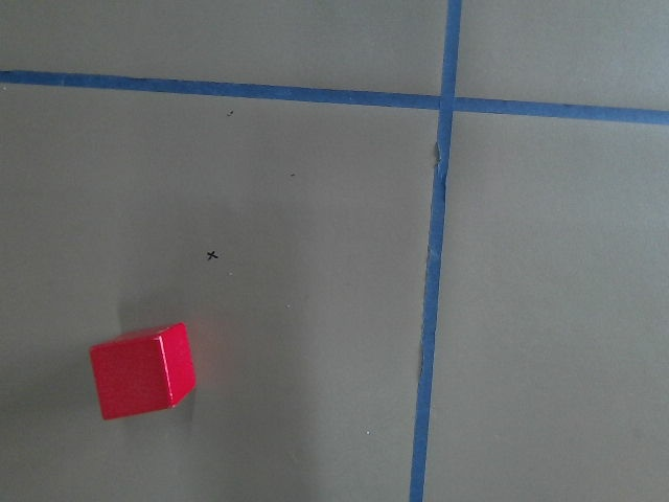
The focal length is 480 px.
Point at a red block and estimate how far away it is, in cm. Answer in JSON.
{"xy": [142, 368], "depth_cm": 31.3}
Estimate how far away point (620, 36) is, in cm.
35.1
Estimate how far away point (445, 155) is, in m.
0.35
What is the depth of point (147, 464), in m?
0.37
